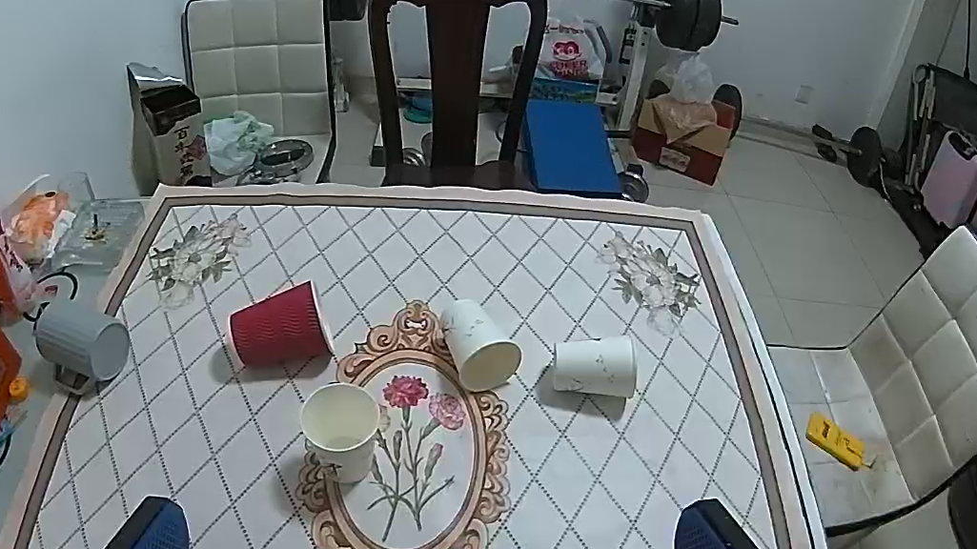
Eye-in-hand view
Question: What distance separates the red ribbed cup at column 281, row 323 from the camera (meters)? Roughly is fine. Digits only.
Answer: 0.63

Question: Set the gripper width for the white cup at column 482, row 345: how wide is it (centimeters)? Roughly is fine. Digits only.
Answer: 6

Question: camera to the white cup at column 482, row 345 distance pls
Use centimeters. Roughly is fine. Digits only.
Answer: 61

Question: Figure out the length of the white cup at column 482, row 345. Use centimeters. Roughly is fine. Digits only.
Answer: 11

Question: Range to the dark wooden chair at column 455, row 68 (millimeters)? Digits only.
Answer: 1332

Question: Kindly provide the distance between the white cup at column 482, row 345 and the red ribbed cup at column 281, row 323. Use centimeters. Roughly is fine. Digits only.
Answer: 22

